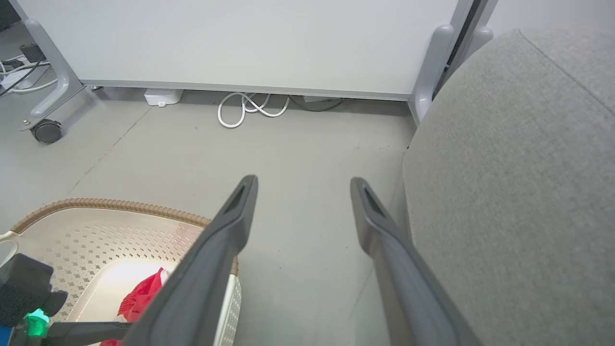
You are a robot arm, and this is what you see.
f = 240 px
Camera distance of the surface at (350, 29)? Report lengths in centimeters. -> 48.4 centimeters
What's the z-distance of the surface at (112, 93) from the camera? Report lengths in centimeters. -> 73.3 centimeters
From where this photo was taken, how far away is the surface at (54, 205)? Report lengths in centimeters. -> 28.1 centimeters
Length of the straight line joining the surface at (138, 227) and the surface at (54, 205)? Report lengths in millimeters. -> 102 millimeters
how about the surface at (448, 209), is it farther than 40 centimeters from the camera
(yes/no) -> No
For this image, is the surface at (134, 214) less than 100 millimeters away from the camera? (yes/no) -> No
